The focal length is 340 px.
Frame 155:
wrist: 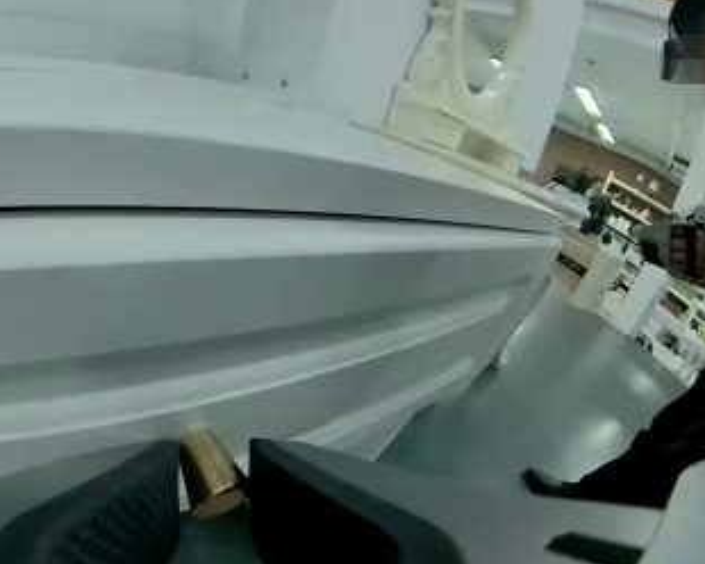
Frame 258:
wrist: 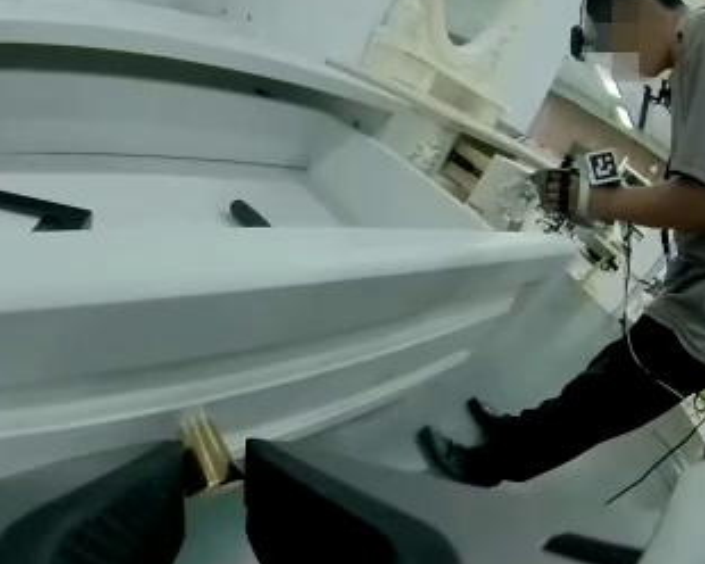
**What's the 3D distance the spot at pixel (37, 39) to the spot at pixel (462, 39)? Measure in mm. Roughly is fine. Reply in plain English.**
1542 mm or so.

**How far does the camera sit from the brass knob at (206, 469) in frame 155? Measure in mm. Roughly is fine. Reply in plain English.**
Its depth is about 90 mm.

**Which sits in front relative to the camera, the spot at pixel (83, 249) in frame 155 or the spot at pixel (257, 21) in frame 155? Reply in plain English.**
The spot at pixel (83, 249) in frame 155 is in front.

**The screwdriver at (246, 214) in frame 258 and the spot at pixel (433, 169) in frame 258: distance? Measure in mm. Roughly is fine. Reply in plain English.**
Just about 698 mm.

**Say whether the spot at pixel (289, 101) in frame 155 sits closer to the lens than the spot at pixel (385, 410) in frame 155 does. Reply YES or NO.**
NO

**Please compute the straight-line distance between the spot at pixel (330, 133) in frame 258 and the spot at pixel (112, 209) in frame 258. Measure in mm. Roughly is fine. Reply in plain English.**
About 285 mm.

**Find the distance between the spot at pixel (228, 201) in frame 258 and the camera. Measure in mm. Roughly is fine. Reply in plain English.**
Estimated at 309 mm.

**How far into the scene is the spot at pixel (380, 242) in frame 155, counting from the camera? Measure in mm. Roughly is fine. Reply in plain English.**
Maybe 121 mm.

